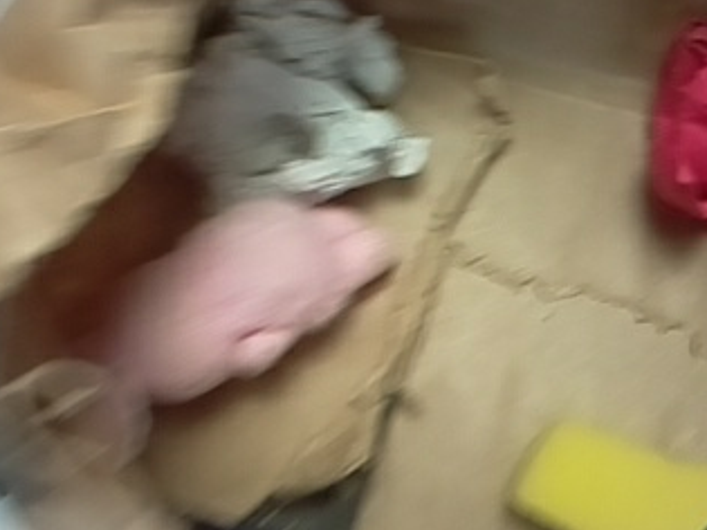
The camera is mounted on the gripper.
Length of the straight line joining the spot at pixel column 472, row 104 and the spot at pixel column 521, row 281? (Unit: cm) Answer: 5.6
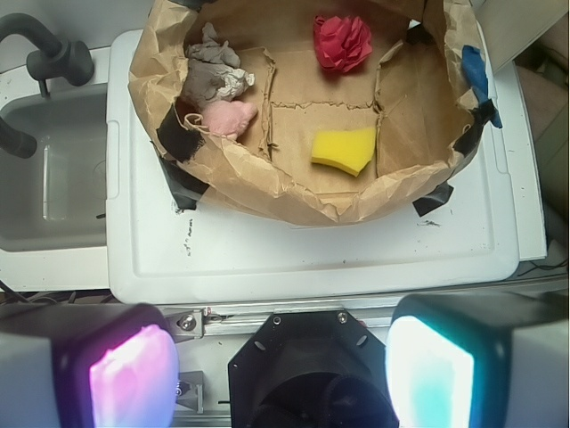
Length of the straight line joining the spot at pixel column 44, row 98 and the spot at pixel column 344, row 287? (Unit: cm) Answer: 40.6
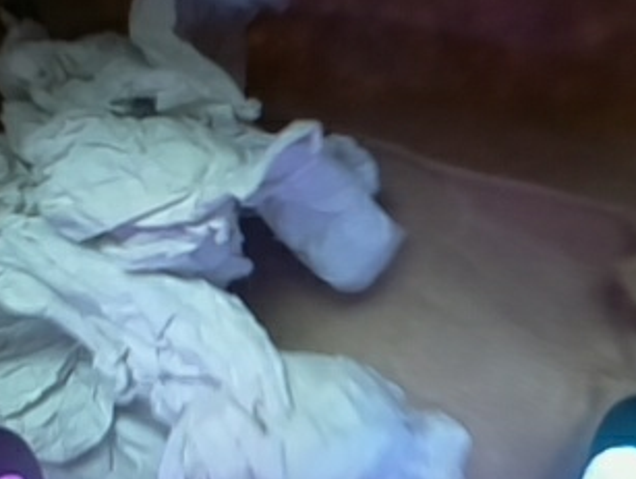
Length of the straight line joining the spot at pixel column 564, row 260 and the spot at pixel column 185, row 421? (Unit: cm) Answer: 5.3
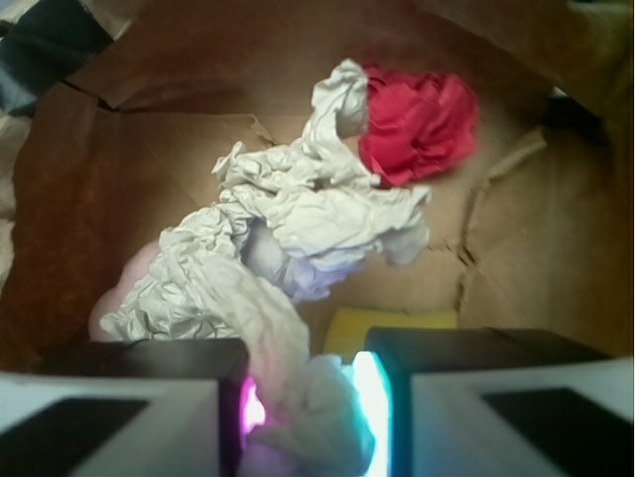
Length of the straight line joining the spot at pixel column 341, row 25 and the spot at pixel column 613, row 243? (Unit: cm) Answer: 16.4
